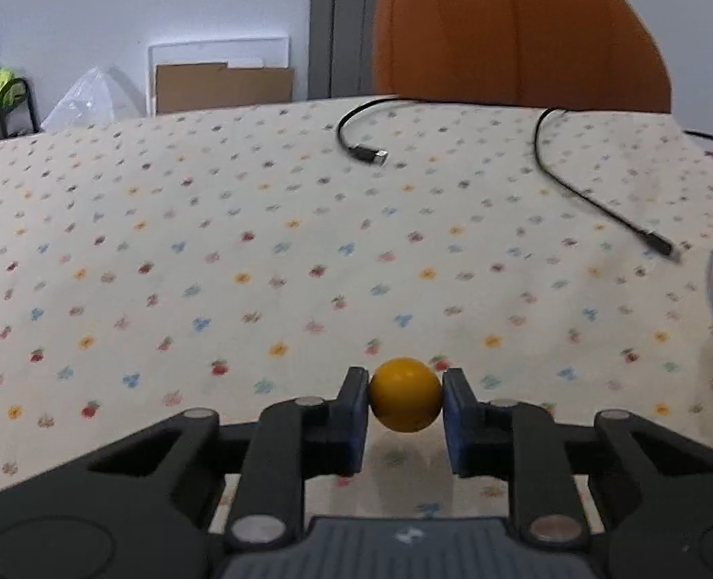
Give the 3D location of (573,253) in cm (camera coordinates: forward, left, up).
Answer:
(26.1, -11.9, 1.9)

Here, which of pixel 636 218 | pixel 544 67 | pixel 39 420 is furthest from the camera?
pixel 544 67

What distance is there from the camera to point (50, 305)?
22.1 cm

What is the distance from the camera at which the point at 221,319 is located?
0.220 m

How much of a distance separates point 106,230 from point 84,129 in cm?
18.4

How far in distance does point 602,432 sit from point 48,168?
15.53 inches

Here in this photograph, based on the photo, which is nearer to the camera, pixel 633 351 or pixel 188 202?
pixel 633 351

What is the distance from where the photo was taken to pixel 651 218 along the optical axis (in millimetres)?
293

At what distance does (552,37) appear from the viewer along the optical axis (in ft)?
1.862

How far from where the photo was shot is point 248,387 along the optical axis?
192mm

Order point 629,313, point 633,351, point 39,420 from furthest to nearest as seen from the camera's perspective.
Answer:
point 629,313
point 633,351
point 39,420

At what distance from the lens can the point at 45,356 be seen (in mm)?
196

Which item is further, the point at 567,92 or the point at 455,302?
the point at 567,92

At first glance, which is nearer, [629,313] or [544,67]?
[629,313]

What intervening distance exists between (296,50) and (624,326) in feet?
4.930

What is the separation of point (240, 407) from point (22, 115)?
5.883 feet

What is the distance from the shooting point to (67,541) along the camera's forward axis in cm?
5.4

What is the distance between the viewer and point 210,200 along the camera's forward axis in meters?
0.295

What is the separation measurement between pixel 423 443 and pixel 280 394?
5.6cm

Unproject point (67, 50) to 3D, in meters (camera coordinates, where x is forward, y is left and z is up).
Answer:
(1.352, 0.980, 0.761)

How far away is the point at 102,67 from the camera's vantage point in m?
1.414

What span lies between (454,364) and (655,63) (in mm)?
630

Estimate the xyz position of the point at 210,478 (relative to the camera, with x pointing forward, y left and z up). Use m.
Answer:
(0.089, 0.028, -0.036)
